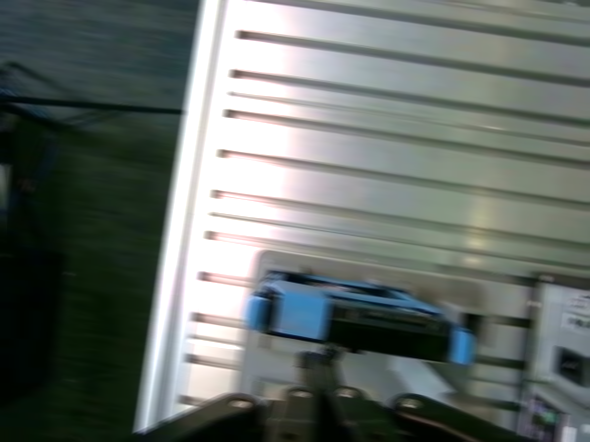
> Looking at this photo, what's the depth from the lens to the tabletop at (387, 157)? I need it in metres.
0.351
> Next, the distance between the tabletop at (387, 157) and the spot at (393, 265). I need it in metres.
0.105
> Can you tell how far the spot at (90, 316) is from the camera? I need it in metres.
1.178
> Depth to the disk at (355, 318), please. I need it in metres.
0.194
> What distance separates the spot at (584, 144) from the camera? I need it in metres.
0.348
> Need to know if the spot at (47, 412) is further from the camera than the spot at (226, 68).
yes
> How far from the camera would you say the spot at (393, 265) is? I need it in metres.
0.348
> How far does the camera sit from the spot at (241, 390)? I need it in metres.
0.336
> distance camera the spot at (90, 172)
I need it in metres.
1.200
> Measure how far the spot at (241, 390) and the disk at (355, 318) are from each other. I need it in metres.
0.194
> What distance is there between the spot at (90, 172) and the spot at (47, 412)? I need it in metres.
0.794
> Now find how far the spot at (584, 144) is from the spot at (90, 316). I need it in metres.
1.314
